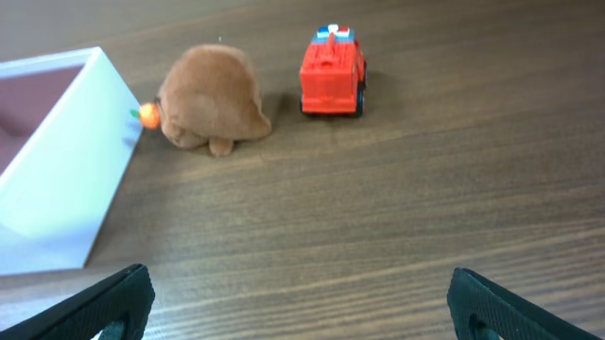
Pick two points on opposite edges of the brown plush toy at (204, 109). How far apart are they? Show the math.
True size: about 9.7 cm
Edges: (180, 59), (226, 154)
Size in the image = sqrt((226 - 180)^2 + (154 - 59)^2) = 106 px
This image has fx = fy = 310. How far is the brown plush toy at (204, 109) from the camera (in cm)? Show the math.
Depth = focal length * true size / size in the image = 310 * 9.7 / 106 = 28.4 cm
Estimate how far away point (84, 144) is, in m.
0.267
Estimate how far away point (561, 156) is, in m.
0.251
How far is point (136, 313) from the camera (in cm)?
8.7
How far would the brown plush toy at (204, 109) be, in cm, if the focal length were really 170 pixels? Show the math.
Depth = focal length * true size / size in the image = 170 * 9.7 / 106 = 15.6 cm
